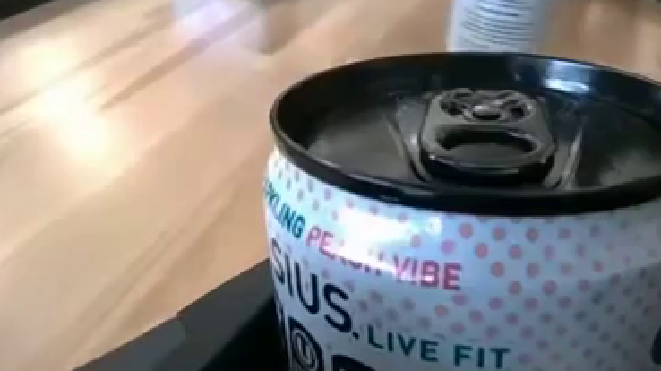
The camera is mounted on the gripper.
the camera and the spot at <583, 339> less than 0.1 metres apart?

yes

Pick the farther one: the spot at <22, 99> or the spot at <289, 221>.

spot at <22, 99>

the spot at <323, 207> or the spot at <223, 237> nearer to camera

spot at <323, 207>

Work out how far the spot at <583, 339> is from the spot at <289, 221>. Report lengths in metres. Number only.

0.035

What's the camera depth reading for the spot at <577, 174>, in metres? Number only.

0.066

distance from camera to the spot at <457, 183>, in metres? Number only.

0.067

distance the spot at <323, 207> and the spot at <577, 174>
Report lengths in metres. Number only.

0.030

